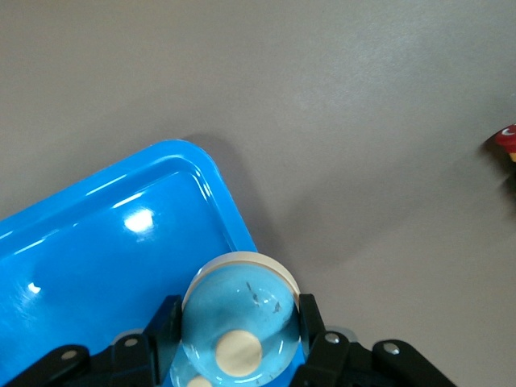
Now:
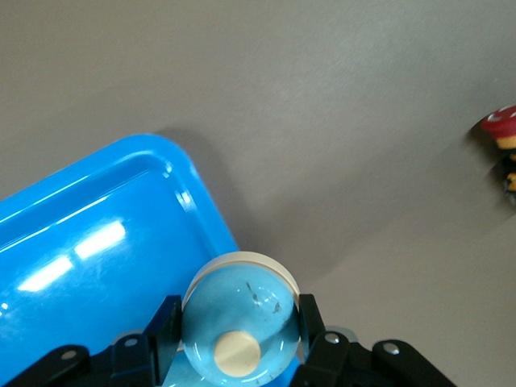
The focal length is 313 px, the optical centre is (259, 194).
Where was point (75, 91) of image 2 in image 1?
[116, 98]
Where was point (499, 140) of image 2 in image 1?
[512, 154]
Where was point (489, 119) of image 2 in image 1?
[503, 133]
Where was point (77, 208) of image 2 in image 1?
[115, 201]
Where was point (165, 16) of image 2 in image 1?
[197, 31]
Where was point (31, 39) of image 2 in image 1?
[81, 51]
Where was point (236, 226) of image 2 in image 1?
[254, 224]
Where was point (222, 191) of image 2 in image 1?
[243, 192]
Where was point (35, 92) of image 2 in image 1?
[83, 98]
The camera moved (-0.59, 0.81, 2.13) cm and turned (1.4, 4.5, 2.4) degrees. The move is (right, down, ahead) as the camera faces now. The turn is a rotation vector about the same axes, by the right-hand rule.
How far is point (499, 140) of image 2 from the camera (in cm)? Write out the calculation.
Match in image 1: (512, 154)
Lens distortion: small
With the camera's turn undone = (512, 154) rotated by (-1.4, -4.5, -2.4) degrees = (471, 154)
Shift in x = 471 − 499 = -28 px
Pixels from centre = 471 − 259 = 212 px
Depth = (focal length × move right − pixels from centre × move ahead) ÷ shift = (313 × (-0.59) − 212 × 2.13) ÷ (-28) = (-184.67 − 451.56) ÷ (-28) = -636.23 ÷ (-28) = 22.7 cm
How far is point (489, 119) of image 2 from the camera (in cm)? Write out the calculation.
Match in image 1: (503, 133)
Lens distortion: small
With the camera's turn undone = (503, 133) rotated by (-1.4, -4.5, -2.4) degrees = (462, 135)
Shift in x = 462 − 489 = -27 px
Pixels from centre = 462 − 259 = 203 px
Depth = (focal length × move right − pixels from centre × move ahead) ÷ shift = (313 × (-0.59) − 203 × 2.13) ÷ (-27) = (-184.67 − 432.39) ÷ (-27) = -617.06 ÷ (-27) = 22.9 cm
